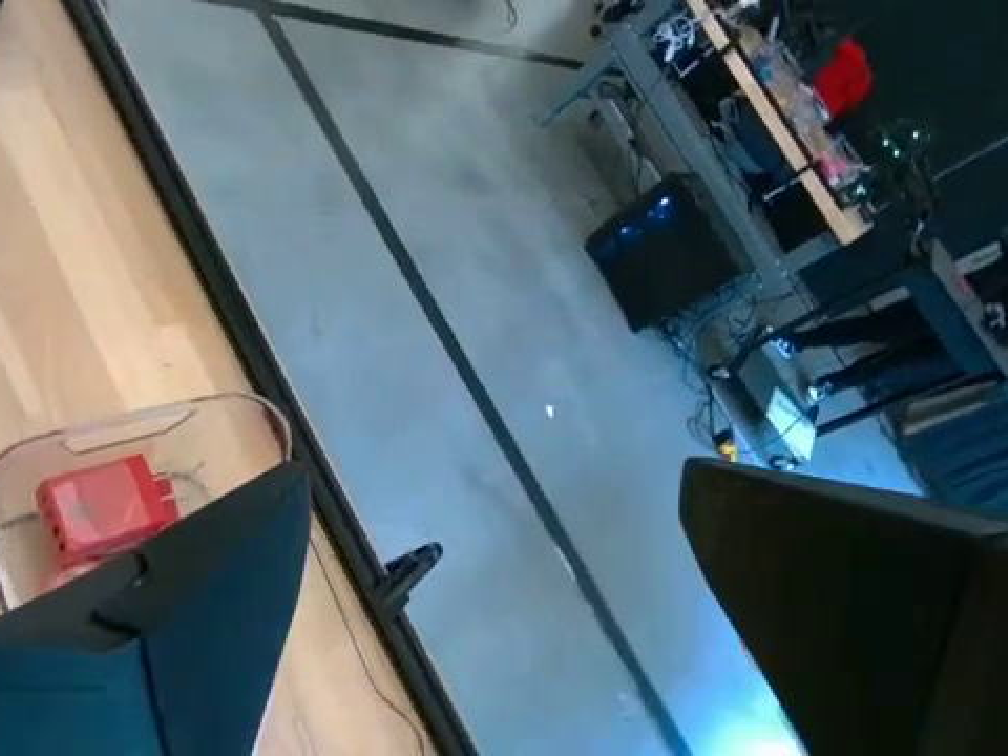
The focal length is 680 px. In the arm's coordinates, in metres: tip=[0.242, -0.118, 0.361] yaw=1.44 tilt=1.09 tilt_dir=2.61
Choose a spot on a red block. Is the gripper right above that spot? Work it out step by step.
Red block: pixel (103, 511)
Spot straight below the gripper: (27, 727)
Gap right in the picture: about -0.004 m
Gap up in the picture: about 0.103 m
Picture right, in the arm's axes = (cos(yaw), sin(yaw)) = (cos(1.44), sin(1.44)) = (0.130, 0.991)
Picture up, in the arm's axes = (-sin(yaw), cos(yaw)) = (-0.991, 0.130)
Move = gap right * picture right + gap up * picture up = -0.004 * (0.130, 0.991) + 0.103 * (-0.991, 0.130) = (-0.103, 0.009) m
New position = tip + move = (0.242, -0.118) + (-0.103, 0.009) = (0.139, -0.109) m
Distance to move = sqrt((-0.103)^2 + 0.009^2) = 0.103 m
Lined up (within 0.02 m)? 0.103 >= 0.02, so no
